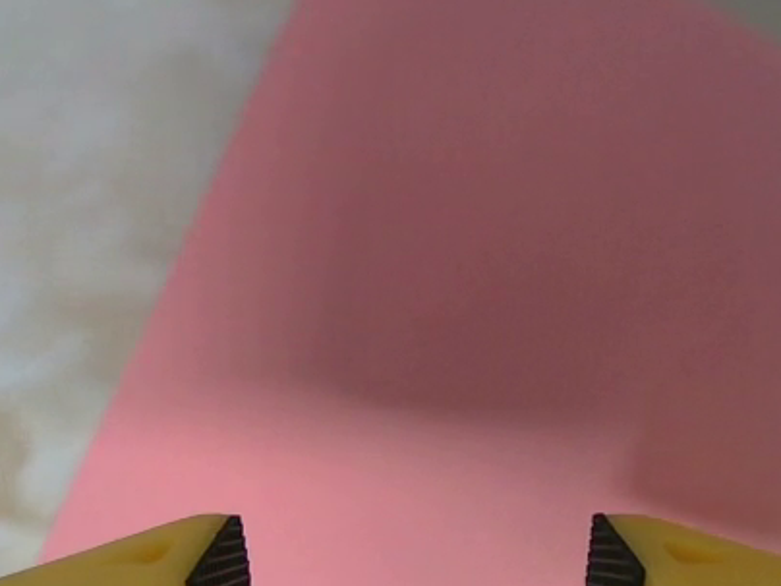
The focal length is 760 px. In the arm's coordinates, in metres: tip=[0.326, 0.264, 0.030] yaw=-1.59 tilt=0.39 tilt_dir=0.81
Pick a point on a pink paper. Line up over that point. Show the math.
Pink paper: at (549, 254)
Where the gripper would land: (456, 479)
Gap right in the image ≈ 0.012 m
Gap up in the image ≈ 0.034 m
Image right, in the arm's axes = (cos(yaw), sin(yaw)) = (cos(-1.59), sin(-1.59)) = (-0.019, -1.000)
Image up, in the arm's axes = (-sin(yaw), cos(yaw)) = (1.000, -0.019)
Move = gap right · image right + gap up · image up = 0.012 · (-0.019, -1.000) + 0.034 · (1.000, -0.019) = (0.034, -0.013) m
New position = tip + move = (0.326, 0.264) + (0.034, -0.013) = (0.360, 0.251) m
Length of the move = √(0.034² + (-0.013)²) = 0.036 m
Lined up before moving (within 0.02 m)? 0.036 ≥ 0.02, so no
